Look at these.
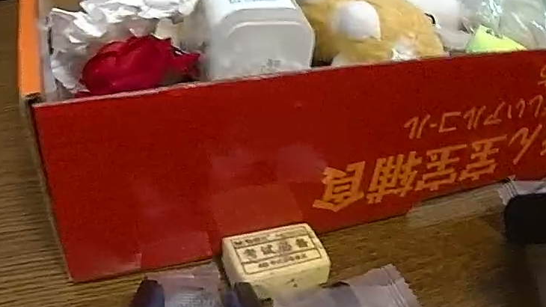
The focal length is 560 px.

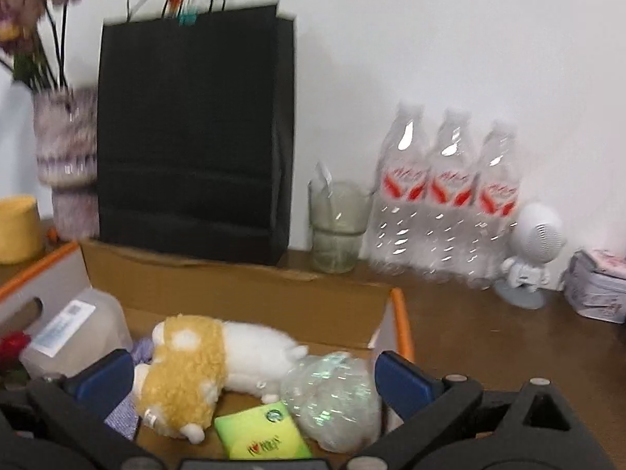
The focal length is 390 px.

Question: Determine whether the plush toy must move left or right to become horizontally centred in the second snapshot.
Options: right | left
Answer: right

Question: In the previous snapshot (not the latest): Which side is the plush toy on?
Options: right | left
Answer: right

